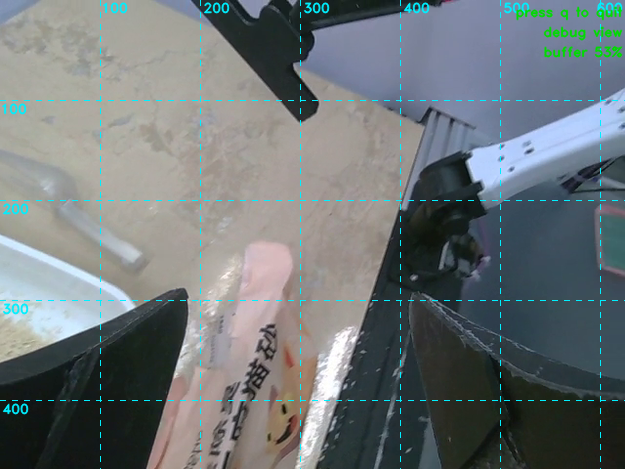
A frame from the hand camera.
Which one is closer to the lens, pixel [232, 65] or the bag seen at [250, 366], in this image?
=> The bag seen at [250, 366] is nearer the lens.
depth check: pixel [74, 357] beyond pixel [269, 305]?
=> nope
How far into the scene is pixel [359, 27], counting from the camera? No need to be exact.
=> I'd say 67 cm.
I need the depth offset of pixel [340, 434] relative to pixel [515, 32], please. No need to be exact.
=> Something like -16 cm.
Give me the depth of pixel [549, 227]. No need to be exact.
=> The depth is 67 cm.
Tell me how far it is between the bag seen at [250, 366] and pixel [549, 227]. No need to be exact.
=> Straight line: 61 cm.
